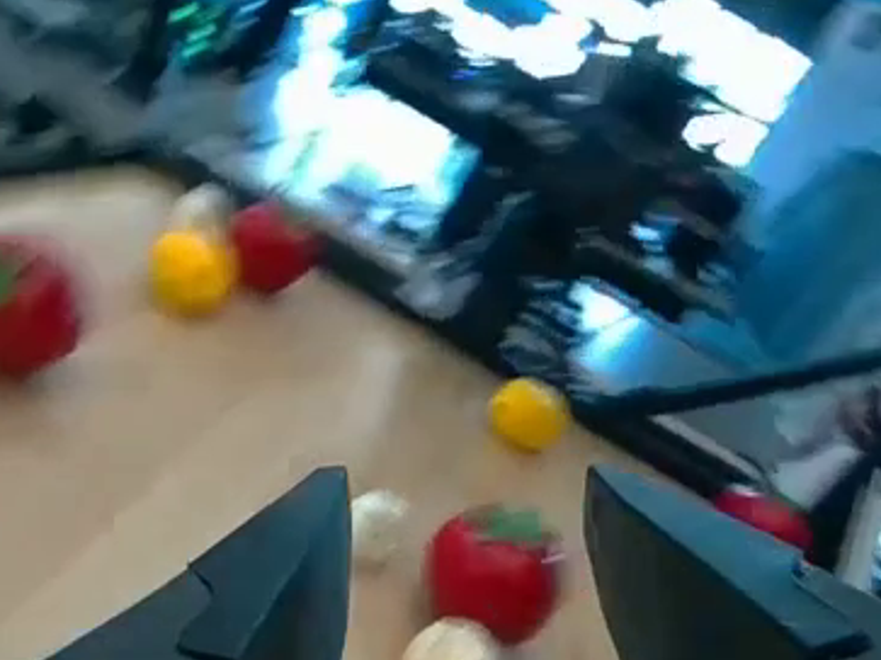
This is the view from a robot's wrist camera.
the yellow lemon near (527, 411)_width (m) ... 0.062
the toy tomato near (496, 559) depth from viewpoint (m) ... 0.373
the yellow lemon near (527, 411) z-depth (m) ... 0.606
